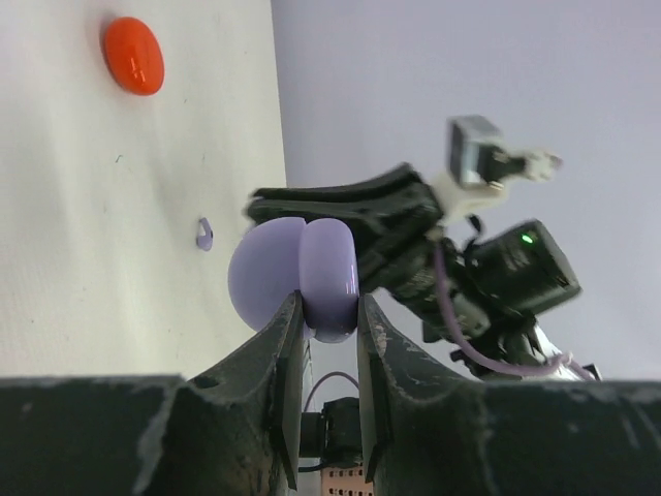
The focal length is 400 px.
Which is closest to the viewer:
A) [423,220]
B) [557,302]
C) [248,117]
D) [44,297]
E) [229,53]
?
[44,297]

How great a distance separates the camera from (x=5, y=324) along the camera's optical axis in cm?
18.0

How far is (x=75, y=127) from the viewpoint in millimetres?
228

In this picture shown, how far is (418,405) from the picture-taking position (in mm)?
53

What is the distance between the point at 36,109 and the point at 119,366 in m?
0.157

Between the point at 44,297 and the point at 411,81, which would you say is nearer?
the point at 44,297

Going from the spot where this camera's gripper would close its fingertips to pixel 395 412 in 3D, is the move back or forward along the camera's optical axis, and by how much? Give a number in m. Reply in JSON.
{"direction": "back", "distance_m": 0.079}

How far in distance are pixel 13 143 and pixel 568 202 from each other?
0.861 metres

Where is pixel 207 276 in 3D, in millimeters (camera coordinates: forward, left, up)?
(394, 127, -29)

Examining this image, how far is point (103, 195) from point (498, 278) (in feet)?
0.902

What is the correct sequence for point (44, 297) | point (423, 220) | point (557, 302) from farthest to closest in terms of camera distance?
point (557, 302) → point (423, 220) → point (44, 297)

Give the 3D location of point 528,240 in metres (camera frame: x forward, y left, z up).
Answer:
(0.287, -0.137, 0.005)

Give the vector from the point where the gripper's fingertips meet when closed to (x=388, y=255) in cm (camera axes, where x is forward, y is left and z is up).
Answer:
(13.2, -3.8, 1.3)

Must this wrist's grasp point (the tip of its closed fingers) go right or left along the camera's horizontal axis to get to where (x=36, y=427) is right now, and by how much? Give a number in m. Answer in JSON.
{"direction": "left", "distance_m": 0.021}

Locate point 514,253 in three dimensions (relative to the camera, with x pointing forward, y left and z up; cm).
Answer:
(29.1, -12.9, -0.5)

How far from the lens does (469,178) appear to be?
26.6cm

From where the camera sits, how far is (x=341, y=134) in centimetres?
80.1

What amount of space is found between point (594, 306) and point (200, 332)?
2.650ft

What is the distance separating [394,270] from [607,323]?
783 millimetres

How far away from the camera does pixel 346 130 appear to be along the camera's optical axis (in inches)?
31.43

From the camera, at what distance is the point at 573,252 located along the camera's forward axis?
2.661 feet

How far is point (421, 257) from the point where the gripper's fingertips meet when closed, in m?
0.149

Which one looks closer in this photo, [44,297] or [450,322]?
[44,297]

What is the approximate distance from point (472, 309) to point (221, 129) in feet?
1.068

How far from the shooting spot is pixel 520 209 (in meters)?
0.803

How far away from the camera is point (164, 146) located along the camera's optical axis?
32.6cm

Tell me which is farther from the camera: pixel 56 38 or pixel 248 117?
pixel 248 117
